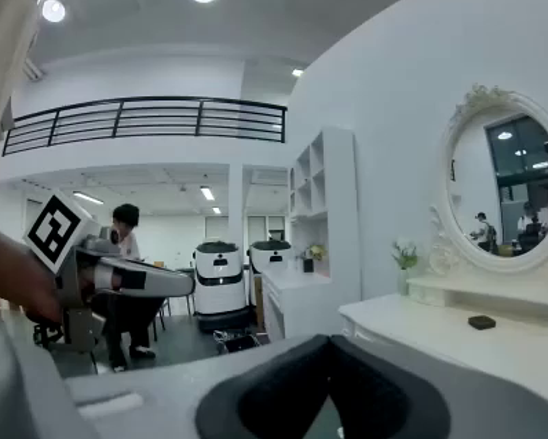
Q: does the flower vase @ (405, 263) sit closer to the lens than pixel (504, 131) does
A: no
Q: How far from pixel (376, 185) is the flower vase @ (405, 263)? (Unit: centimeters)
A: 61.0 centimeters
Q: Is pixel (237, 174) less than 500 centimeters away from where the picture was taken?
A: yes
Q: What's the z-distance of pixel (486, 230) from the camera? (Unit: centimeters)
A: 52.1 centimeters
